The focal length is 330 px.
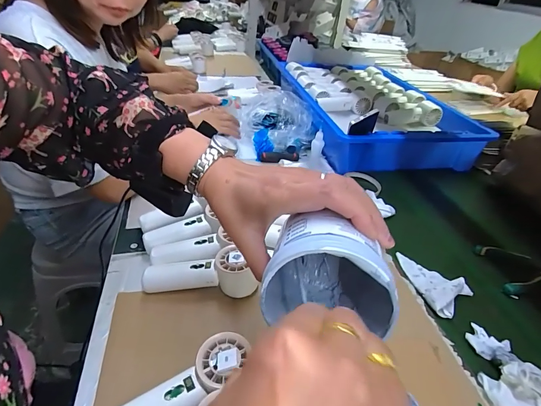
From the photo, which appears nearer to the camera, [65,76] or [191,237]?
[65,76]

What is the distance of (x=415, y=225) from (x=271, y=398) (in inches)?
24.85

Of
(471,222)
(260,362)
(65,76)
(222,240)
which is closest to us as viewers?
(260,362)

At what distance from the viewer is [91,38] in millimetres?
624

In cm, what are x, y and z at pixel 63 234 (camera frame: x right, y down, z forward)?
(-46.6, 7.0, 74.8)

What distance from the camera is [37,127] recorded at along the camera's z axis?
29.7cm

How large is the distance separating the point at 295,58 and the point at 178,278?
1.097 m

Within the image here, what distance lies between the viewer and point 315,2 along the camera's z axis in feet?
5.485

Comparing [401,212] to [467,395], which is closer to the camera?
[467,395]

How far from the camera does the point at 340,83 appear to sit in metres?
1.028

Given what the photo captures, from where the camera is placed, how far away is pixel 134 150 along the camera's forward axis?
13.18 inches

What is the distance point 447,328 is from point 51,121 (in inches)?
20.87

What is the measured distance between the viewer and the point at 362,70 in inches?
47.83

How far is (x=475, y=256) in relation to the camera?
1.936 feet

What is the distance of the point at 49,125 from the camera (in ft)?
0.998

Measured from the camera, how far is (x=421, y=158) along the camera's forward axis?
2.639ft

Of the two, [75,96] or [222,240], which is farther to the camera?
[222,240]

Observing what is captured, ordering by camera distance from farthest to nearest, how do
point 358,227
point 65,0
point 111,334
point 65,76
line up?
1. point 65,0
2. point 111,334
3. point 65,76
4. point 358,227

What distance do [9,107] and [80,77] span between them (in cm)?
8.0

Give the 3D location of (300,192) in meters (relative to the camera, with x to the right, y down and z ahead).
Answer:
(0.023, -0.008, 0.260)

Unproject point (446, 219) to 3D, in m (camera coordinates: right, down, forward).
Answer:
(0.358, 0.035, 0.676)

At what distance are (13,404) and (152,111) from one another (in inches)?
9.89

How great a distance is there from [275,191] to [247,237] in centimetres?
5.5
